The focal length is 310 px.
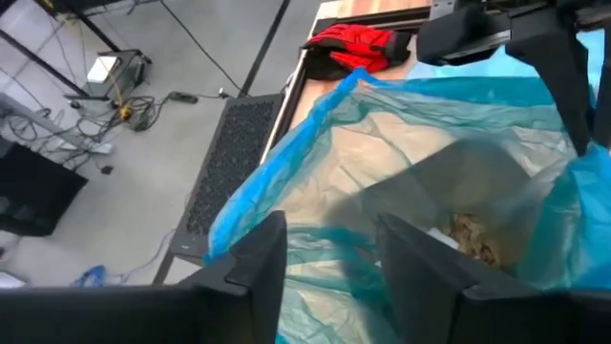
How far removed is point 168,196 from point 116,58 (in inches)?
60.11

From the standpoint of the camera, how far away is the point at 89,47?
2.967m

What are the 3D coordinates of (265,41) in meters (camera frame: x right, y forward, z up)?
(-0.310, 2.271, 0.982)

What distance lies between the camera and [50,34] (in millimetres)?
3112

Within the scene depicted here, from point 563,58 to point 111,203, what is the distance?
2306mm

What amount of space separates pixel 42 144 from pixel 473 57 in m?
2.742

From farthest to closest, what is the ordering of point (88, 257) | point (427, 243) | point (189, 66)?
point (189, 66), point (88, 257), point (427, 243)

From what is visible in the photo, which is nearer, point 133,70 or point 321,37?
point 321,37

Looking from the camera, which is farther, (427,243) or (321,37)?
(321,37)

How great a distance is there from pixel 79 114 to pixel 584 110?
3.184 meters

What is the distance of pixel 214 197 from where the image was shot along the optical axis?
955mm

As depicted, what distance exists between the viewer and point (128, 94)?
2.530 m

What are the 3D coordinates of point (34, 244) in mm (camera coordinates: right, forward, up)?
(-1817, 2036, -460)

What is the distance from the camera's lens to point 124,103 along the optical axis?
8.027ft

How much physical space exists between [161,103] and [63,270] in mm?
1269

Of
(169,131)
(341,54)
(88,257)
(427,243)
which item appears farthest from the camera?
(169,131)

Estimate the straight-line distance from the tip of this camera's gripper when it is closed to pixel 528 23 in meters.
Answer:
0.164

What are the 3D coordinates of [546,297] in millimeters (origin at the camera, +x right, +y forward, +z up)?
(32, 41, -16)

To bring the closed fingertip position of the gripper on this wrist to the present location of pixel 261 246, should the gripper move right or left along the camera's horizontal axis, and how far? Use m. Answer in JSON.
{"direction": "left", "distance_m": 0.022}

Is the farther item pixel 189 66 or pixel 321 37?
pixel 189 66

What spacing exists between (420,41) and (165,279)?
167.2cm

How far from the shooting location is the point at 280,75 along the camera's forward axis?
2034mm

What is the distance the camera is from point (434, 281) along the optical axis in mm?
68

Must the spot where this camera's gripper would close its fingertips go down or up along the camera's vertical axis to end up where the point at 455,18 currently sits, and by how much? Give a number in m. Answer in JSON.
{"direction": "up", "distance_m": 0.120}

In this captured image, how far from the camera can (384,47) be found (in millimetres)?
676

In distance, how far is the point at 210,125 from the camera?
202.6 cm

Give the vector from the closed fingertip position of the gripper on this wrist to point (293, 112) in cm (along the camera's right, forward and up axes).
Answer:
(-4.5, 63.7, 17.0)
